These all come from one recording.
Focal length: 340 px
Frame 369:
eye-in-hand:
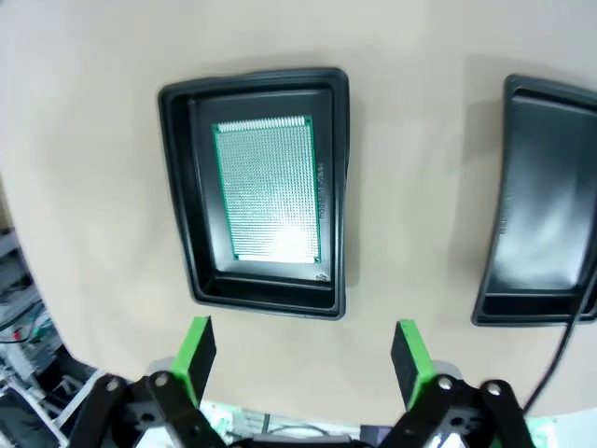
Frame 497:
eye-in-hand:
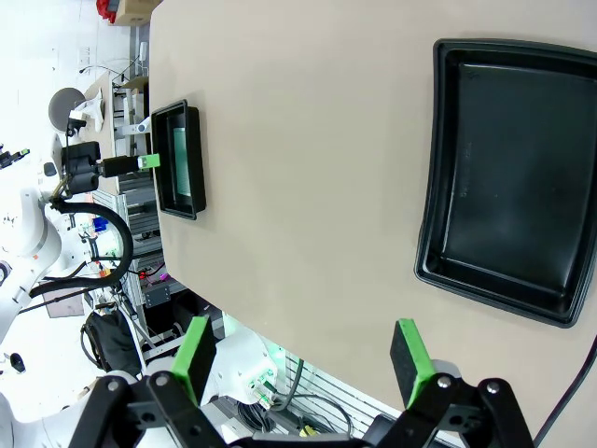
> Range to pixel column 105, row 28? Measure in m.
2.340 meters
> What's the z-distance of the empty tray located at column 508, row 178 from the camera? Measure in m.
0.215 meters
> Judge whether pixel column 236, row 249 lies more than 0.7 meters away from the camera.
No
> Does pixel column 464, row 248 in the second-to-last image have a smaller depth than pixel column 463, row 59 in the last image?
No
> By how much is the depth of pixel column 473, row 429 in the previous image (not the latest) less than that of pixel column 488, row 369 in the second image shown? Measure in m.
0.168 meters
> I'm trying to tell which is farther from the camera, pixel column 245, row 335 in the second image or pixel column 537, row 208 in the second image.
Pixel column 245, row 335 in the second image
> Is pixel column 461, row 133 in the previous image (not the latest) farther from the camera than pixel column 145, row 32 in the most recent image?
No
